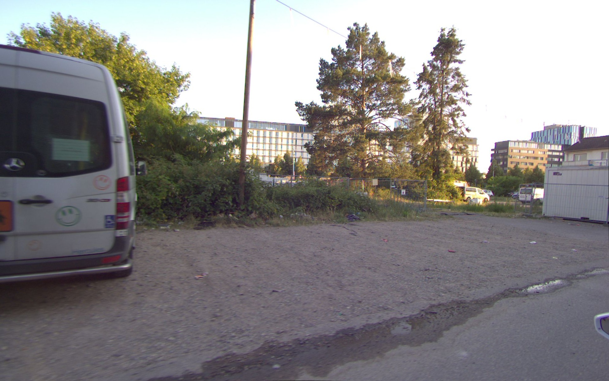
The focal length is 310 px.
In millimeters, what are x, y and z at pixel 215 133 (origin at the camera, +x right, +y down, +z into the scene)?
(-5420, -3373, 18459)

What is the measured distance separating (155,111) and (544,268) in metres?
15.9

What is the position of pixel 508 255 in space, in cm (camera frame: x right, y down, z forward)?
(459, 137, 710)

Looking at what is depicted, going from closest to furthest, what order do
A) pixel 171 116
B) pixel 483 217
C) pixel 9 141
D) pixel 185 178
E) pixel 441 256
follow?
pixel 9 141 → pixel 441 256 → pixel 185 178 → pixel 483 217 → pixel 171 116

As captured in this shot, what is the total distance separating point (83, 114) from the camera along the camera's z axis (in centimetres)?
334

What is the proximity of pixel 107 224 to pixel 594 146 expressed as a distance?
263ft

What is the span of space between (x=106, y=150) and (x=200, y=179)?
6408 mm

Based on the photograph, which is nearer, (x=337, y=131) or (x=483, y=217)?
(x=483, y=217)

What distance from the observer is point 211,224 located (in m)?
8.89

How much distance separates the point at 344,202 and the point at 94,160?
1099 cm

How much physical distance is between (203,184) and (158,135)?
361 inches

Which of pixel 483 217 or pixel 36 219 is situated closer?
pixel 36 219

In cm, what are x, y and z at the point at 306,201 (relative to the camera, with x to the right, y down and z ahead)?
(-1, 32, 1233)

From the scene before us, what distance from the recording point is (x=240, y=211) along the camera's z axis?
10015 millimetres

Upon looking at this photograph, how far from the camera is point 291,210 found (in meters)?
11.3

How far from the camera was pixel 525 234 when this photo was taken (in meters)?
10.4

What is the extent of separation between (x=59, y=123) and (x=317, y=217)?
8837mm

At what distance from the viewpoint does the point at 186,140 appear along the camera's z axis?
17658 millimetres

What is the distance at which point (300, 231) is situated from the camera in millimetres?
8739

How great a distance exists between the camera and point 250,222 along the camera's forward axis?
31.2 feet

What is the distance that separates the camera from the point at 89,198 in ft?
10.9

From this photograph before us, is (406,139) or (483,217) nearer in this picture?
(483,217)

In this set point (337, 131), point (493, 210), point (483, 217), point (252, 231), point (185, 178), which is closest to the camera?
point (252, 231)
